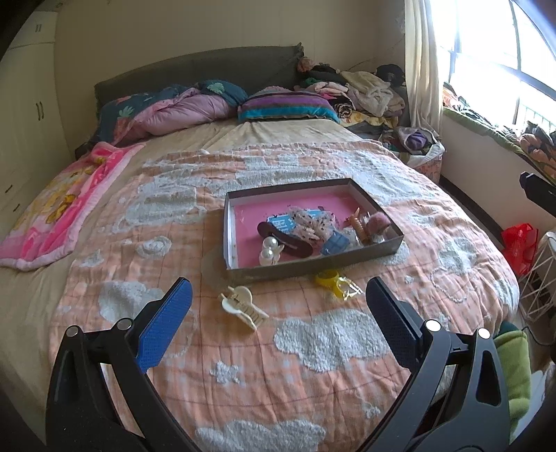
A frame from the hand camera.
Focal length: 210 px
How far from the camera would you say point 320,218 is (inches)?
15.5 inches
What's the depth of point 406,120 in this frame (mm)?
1512 millimeters
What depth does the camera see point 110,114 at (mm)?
908 millimeters
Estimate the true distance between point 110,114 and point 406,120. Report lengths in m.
2.299 meters
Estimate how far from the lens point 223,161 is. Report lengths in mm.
677 millimeters
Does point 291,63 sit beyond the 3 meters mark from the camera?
no
